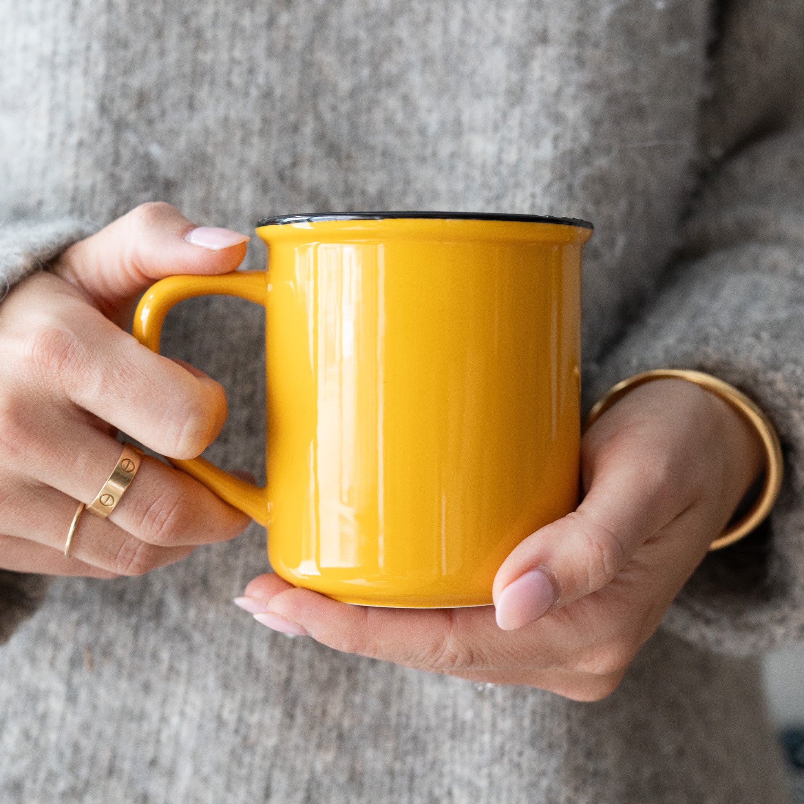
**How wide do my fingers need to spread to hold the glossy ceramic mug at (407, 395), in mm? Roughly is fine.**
98mm

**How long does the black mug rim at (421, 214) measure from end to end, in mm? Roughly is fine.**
79mm

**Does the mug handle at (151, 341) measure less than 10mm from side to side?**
nope

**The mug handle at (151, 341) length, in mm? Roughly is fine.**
63mm

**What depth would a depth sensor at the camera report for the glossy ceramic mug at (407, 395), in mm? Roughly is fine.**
267mm

